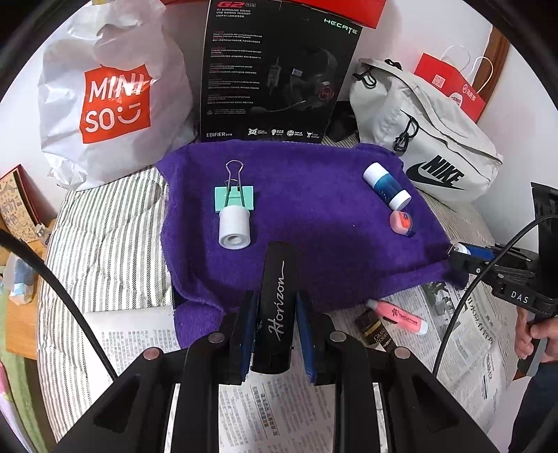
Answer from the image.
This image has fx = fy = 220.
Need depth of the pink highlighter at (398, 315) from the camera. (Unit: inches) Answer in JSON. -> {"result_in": 7.2}
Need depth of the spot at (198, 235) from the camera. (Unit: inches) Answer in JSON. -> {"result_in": 7.8}
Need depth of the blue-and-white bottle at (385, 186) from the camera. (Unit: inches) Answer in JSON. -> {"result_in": 10.6}
